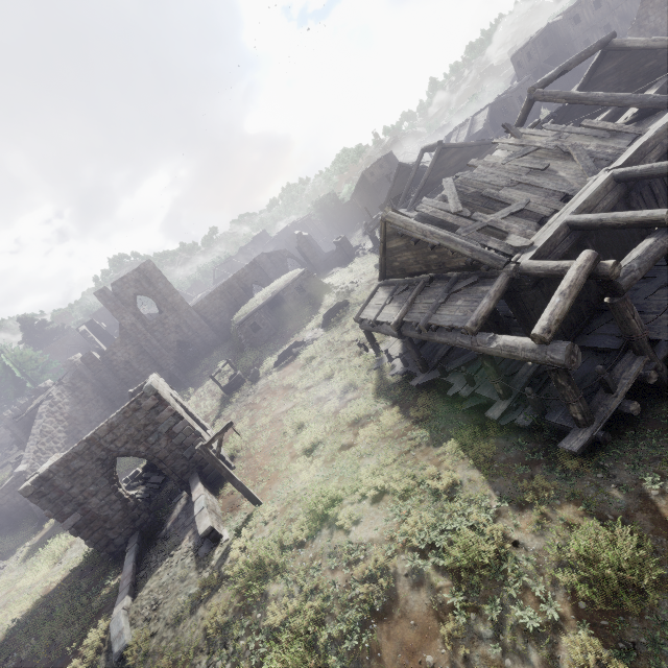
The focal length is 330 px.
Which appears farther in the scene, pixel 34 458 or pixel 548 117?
pixel 34 458

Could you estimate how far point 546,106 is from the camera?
150 ft

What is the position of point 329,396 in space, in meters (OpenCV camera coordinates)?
(-0.26, 3.38, 18.16)

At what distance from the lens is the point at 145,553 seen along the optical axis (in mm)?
13688

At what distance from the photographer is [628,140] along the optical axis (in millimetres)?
11594

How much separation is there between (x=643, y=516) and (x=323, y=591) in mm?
6935

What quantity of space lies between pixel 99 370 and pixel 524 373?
34.9 meters

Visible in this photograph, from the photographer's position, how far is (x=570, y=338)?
10.4 m

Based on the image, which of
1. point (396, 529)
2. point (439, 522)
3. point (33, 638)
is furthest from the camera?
point (33, 638)

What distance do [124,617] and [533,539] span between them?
1185 centimetres

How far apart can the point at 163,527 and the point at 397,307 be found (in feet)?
47.6

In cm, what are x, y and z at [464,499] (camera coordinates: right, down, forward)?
(332, 419, 847)

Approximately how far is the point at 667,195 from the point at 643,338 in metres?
6.74

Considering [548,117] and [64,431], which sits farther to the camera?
[64,431]

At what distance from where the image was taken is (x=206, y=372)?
31266 mm

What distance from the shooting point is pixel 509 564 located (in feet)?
22.2

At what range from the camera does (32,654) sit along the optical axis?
1122 centimetres

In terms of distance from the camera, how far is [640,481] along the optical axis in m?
6.82

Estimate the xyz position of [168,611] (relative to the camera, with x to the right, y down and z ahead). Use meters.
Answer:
(-4.90, 8.21, 9.90)

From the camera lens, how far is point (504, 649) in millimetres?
5883

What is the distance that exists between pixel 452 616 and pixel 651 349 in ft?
25.4

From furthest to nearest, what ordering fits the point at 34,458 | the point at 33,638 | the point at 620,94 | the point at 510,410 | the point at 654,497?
the point at 34,458 → the point at 620,94 → the point at 33,638 → the point at 510,410 → the point at 654,497

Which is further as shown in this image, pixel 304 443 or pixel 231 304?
pixel 231 304
